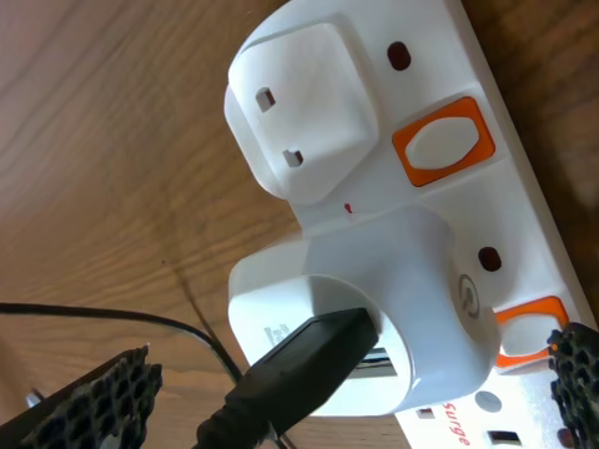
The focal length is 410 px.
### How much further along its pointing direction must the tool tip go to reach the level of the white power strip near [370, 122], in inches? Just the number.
1.3

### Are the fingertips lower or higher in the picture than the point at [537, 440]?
higher

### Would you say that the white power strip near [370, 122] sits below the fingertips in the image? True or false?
false

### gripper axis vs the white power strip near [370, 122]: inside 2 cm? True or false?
false

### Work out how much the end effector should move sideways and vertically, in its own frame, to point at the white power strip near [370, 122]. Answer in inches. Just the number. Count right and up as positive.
(0.3, 2.0)

